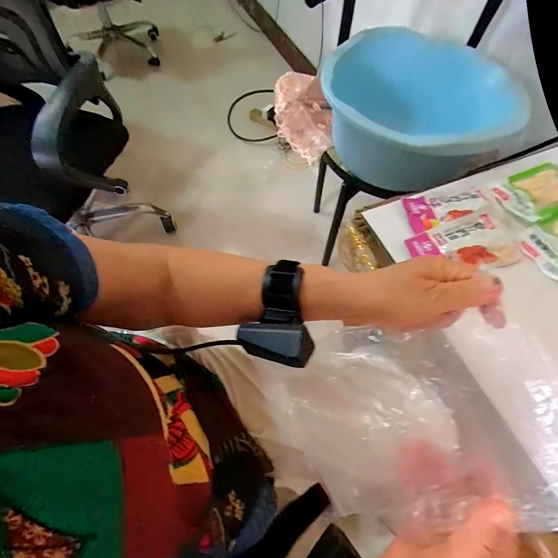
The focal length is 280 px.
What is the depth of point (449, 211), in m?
0.39
